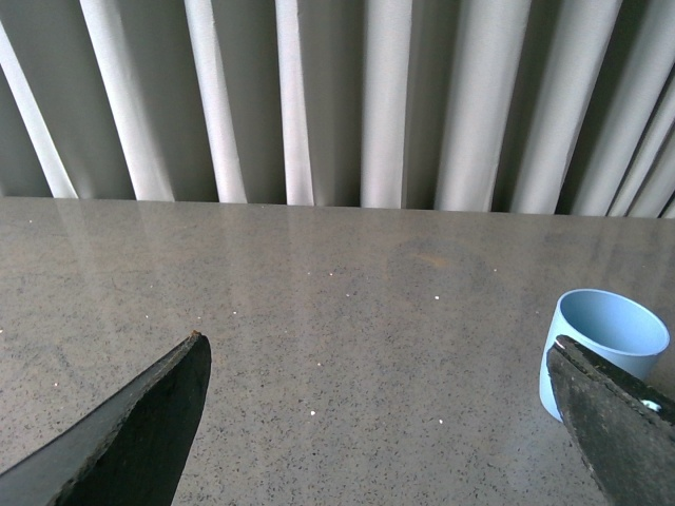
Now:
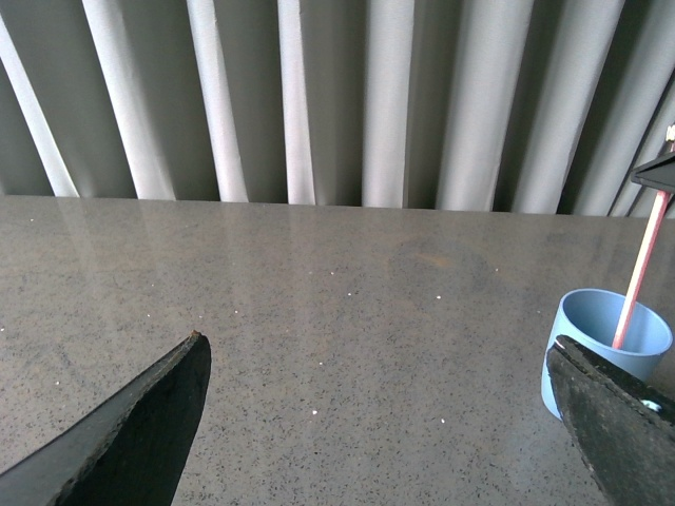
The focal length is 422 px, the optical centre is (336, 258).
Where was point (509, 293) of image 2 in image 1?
[508, 293]
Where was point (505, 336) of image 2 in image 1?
[503, 337]
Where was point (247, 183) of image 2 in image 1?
[246, 185]
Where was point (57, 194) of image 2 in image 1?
[56, 195]
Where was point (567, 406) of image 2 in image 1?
on the gripper
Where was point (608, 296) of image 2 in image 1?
[605, 297]
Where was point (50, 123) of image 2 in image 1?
[48, 125]
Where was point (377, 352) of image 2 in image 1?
[375, 353]
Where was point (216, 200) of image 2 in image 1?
[215, 201]
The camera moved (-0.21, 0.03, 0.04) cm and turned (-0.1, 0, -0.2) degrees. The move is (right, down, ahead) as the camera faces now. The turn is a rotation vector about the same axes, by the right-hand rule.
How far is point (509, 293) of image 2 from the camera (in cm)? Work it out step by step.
Same point in image 1: (508, 293)
Lens distortion: small
Corrected for the turn = (508, 293) rotated by (0.1, 0, 0.2) degrees = (508, 293)
Parallax in x = 508 - 509 = -1 px, too small to triangulate
Depth ≈ 52.7 cm
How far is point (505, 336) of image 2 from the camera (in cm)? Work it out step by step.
Same point in image 1: (503, 337)
Lens distortion: small
Corrected for the turn = (503, 337) rotated by (0.1, 0, 0.2) degrees = (503, 337)
Parallax in x = 503 - 505 = -2 px, too small to triangulate
Depth ≈ 45.8 cm
